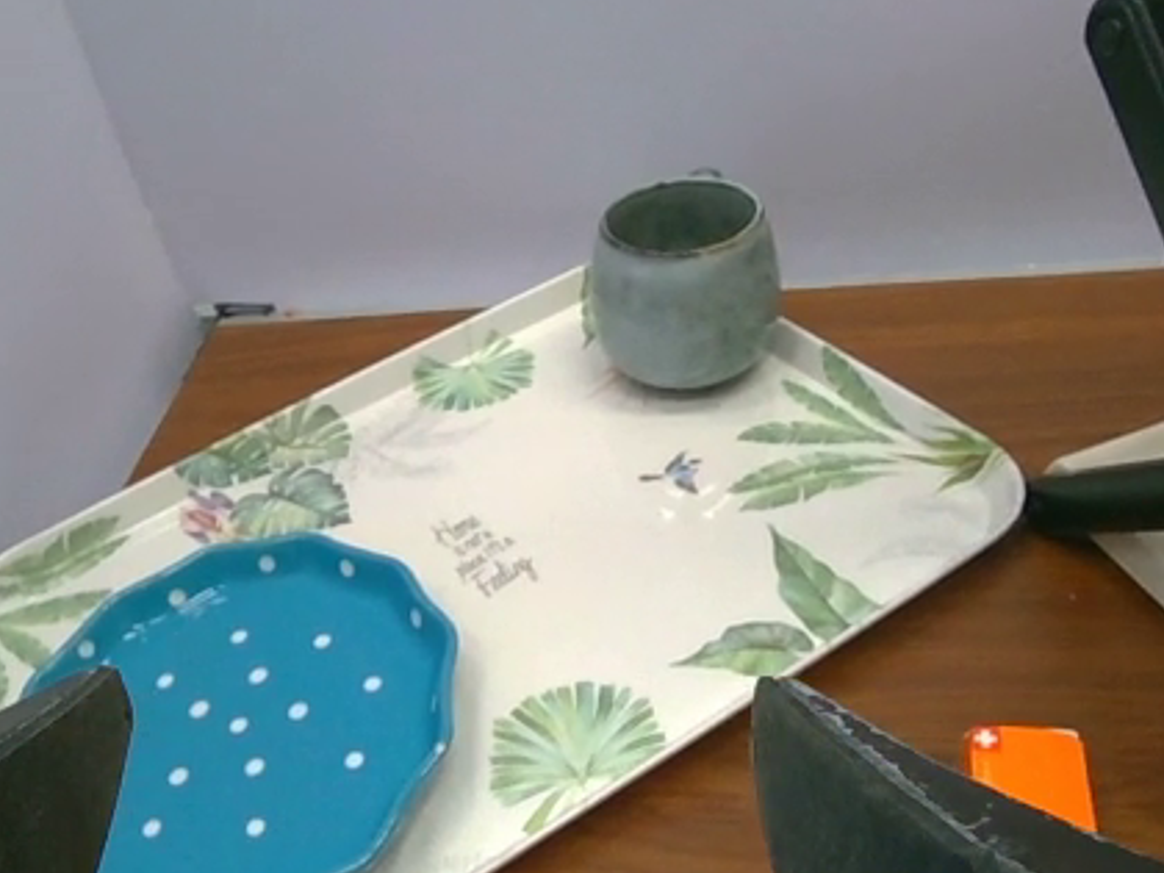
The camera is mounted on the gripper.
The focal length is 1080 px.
Q: Suppose the arm on whichever side of the frame is closer handles the blue dotted plate located at x=284, y=666. Is that the left-side arm?
A: yes
Q: To slide the blue dotted plate located at x=284, y=666 away from the centre of the photo, which side of it should I push, left or right?
A: right
